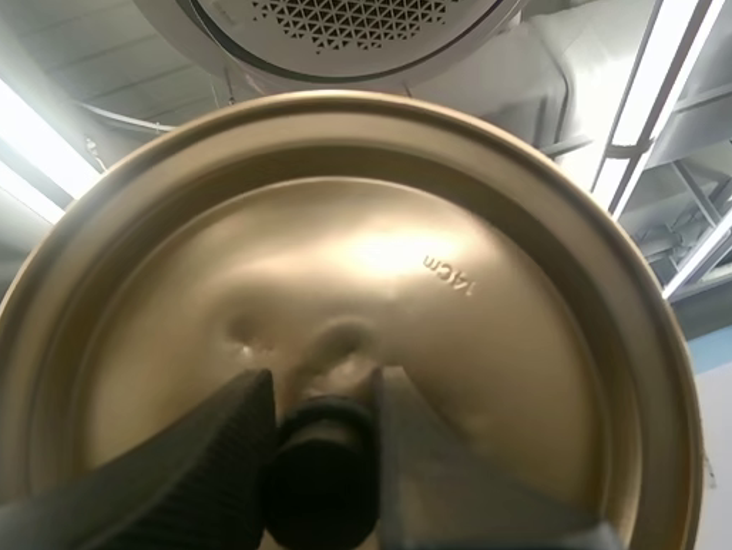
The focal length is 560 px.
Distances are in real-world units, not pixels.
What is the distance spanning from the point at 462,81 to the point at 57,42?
1.43 meters

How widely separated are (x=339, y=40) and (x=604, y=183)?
1.66 metres

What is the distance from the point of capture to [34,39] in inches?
75.70

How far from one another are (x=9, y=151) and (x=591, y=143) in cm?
208.7

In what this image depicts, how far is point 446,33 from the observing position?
117.3 centimetres

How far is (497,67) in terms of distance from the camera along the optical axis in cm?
200.6

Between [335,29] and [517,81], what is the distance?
109.9 centimetres

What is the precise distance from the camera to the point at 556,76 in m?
1.97

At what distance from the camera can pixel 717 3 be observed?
1442mm

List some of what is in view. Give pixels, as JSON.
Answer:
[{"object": "lid", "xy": [395, 240]}]

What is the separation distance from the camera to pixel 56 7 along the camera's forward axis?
1.85 metres

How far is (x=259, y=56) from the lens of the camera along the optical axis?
109.7 cm

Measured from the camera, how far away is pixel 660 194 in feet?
12.05

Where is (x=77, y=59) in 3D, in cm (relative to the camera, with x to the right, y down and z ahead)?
(-104.8, -78.7, 203.4)

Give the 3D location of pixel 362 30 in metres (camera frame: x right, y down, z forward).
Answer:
(-0.007, -0.496, 1.113)

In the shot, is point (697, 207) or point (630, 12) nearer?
point (630, 12)

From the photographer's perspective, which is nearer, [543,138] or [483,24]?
[483,24]
